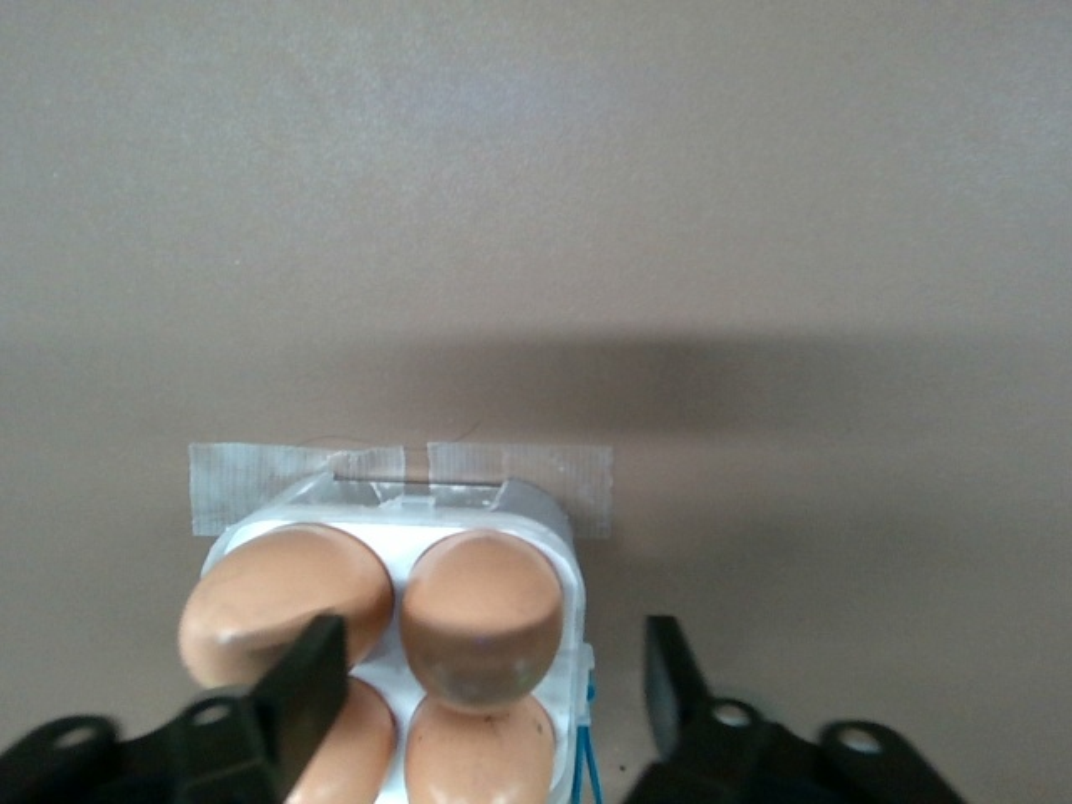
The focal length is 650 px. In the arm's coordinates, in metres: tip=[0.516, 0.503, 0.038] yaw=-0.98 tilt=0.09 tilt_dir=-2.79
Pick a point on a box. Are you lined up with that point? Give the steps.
Box: at (404, 644)
Going straight down, the gripper lands at: (497, 640)
Offset right in the picture ≈ -0.023 m
Offset up in the picture ≈ 0.000 m
Picture right, in the arm's axes = (cos(yaw), sin(yaw)) = (cos(-0.98), sin(-0.98)) = (0.557, -0.830)
Picture up, in the arm's axes = (-sin(yaw), cos(yaw)) = (0.830, 0.557)
Move = offset right × picture right + offset up × picture up = -0.023 × (0.557, -0.830) + 0.000 × (0.830, 0.557) = (-0.013, 0.019) m
Target = tip + move = (0.516, 0.503) + (-0.013, 0.019) = (0.503, 0.522) m
Length of the move = √((-0.013)² + 0.019²) = 0.023 m
Lined up (within 0.02 m)? 0.023 ≥ 0.02, so no
